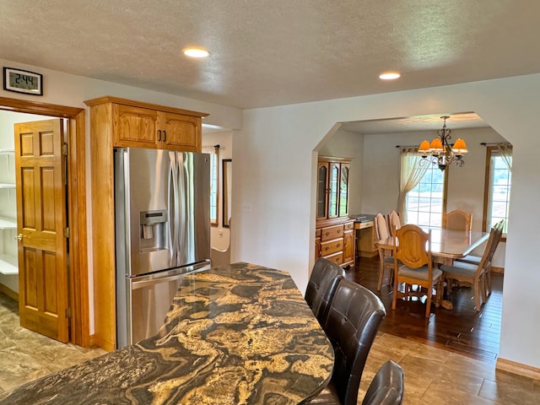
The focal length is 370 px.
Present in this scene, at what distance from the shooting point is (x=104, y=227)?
3.08 metres

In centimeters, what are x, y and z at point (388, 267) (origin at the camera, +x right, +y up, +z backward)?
(156, -85, -484)

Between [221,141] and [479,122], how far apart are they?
3.96m

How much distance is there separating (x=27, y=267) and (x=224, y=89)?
2.59 meters

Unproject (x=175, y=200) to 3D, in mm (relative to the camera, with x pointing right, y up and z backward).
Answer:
(-822, 18, -3207)

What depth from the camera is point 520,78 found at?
2.83 m

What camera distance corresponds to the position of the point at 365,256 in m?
7.18

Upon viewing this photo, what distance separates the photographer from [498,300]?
4.70 m

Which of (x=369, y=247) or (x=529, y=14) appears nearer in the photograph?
(x=529, y=14)

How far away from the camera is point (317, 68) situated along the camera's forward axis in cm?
274

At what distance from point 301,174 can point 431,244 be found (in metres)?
1.92

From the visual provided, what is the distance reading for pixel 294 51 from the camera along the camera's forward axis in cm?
236

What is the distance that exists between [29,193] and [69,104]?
1084 mm

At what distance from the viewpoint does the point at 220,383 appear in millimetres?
1093

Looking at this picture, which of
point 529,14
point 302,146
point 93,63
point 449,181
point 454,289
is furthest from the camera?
point 449,181

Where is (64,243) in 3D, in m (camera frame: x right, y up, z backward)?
(-1.79, -0.36, -3.21)

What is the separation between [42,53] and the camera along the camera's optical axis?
2.48 m

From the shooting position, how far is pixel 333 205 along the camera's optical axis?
600cm

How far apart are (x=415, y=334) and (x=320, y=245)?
2.07m

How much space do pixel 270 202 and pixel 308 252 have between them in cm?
76

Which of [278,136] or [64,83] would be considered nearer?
[64,83]

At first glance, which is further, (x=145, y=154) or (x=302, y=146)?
(x=302, y=146)

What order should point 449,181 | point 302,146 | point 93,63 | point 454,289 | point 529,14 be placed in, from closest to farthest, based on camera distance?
point 529,14 < point 93,63 < point 302,146 < point 454,289 < point 449,181
